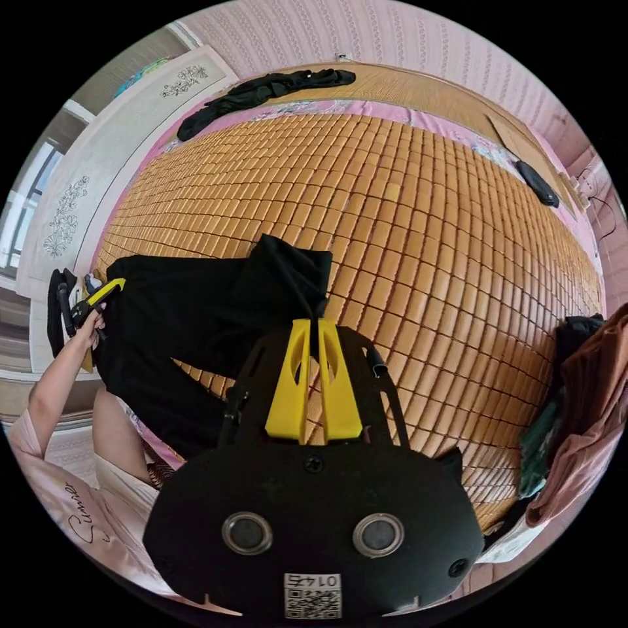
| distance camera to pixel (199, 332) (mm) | 239 |
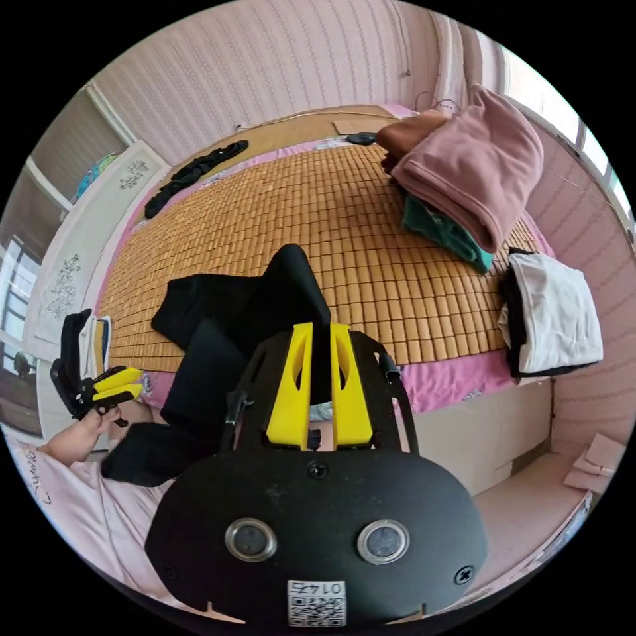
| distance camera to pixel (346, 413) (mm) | 65 |
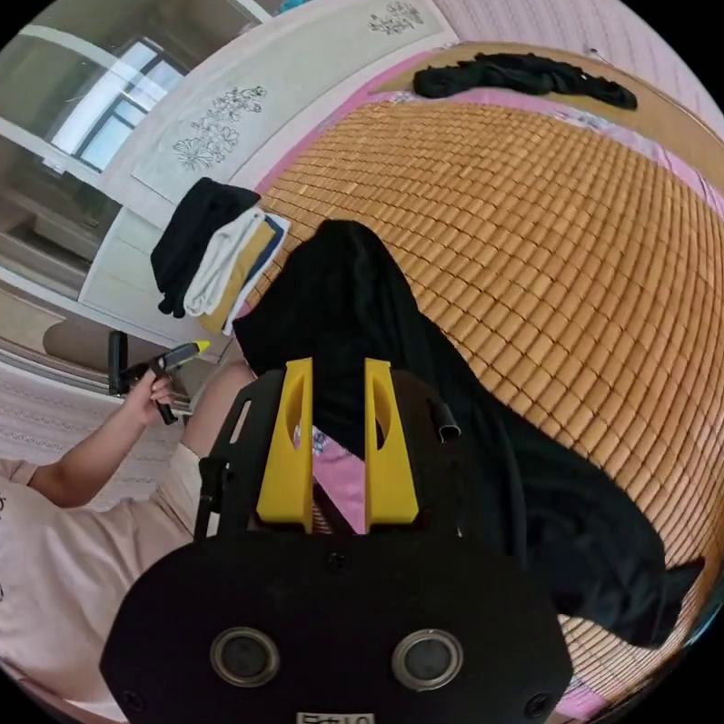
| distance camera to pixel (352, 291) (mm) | 388 |
